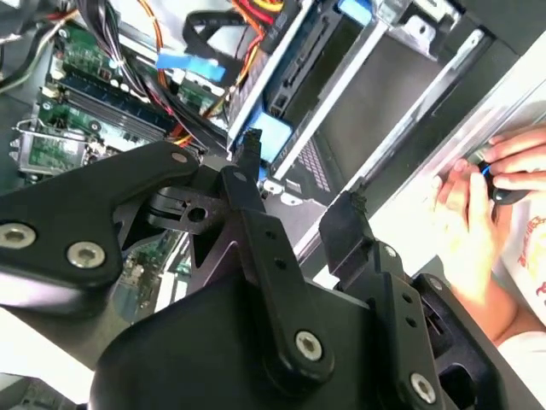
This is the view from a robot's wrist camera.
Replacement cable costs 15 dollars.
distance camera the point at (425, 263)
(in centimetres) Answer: I'd estimate 52.0 cm.
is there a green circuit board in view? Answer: Yes, there is.
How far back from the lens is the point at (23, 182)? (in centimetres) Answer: About 37.4 cm.
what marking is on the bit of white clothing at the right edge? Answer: It has a small red printed design on it.
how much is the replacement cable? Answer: The replacement cable costs 15 dollars.
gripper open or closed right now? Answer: The gripper is open, with a gap between its two black fingers.
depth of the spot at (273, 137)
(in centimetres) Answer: I'd estimate 20.3 cm.
